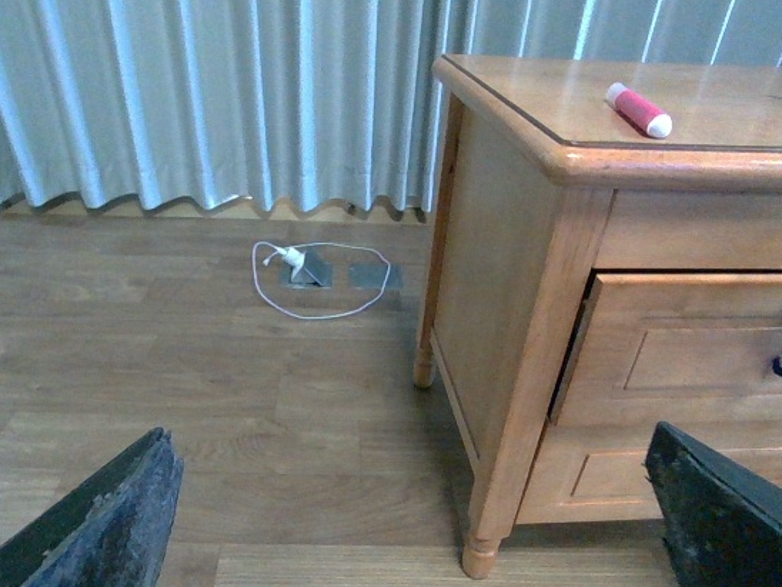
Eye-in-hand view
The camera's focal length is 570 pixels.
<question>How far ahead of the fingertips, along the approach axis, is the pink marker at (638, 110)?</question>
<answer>Approx. 36 cm.</answer>
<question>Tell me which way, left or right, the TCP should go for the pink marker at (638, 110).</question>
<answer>Hmm, right.</answer>
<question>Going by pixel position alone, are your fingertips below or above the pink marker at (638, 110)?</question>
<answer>In the picture, the fingertips are below the pink marker at (638, 110).</answer>
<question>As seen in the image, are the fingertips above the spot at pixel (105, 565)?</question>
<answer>Yes.</answer>
